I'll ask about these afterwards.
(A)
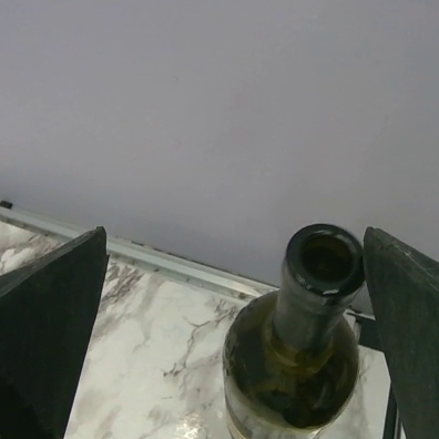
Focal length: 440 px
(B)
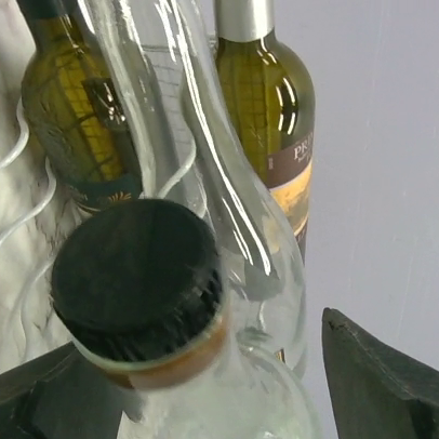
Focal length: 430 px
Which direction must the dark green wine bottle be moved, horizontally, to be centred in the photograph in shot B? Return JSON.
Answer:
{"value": "right"}
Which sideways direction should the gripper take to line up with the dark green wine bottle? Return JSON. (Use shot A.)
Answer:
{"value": "right"}
